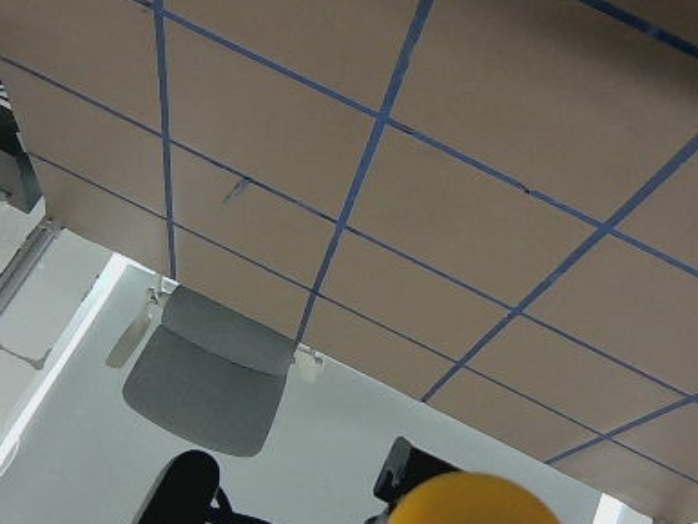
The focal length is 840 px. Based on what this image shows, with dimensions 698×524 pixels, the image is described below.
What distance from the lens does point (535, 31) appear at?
62.4cm

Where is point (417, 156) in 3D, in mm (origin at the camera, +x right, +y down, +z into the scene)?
(68, -104, 826)

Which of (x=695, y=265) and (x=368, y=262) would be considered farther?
(x=368, y=262)

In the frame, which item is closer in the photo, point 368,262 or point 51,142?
point 368,262

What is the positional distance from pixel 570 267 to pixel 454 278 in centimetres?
16.7

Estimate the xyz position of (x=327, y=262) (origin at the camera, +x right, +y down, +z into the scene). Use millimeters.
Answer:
(-29, 0, 1118)

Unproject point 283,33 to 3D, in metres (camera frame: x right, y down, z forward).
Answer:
(-0.058, -0.204, 0.751)

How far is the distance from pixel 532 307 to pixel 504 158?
27.6 centimetres

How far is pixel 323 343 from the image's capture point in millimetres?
1401

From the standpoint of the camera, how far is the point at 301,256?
44.86 inches

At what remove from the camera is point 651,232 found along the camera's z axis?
2.529ft

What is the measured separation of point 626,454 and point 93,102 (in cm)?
89.7

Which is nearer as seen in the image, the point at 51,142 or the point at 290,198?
the point at 290,198

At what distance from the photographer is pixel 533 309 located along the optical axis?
3.242ft

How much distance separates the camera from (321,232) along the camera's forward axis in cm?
105.5

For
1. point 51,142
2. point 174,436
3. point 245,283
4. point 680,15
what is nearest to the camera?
point 680,15

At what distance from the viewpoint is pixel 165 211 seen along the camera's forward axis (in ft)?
3.93

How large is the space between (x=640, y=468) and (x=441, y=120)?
0.77 m

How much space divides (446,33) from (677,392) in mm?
587

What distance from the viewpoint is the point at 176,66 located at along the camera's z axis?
86.8cm

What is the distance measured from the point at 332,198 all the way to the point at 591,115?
0.36 meters

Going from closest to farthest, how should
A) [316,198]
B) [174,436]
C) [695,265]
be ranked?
1. [695,265]
2. [316,198]
3. [174,436]

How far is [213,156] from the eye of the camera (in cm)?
100.4
